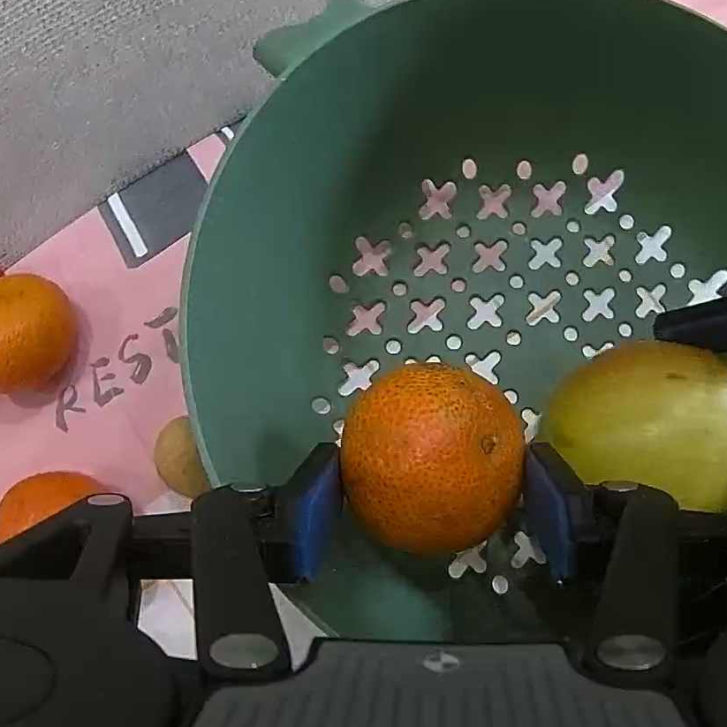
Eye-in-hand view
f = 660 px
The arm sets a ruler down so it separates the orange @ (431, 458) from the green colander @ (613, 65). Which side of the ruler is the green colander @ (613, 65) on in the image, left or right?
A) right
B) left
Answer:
A) right
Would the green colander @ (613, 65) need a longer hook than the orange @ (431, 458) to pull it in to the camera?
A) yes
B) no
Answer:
A) yes
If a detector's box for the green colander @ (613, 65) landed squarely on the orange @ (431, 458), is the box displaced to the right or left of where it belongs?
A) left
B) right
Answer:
A) left
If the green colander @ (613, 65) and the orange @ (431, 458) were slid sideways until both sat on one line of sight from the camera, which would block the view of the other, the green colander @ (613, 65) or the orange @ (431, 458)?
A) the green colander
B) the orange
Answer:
B) the orange
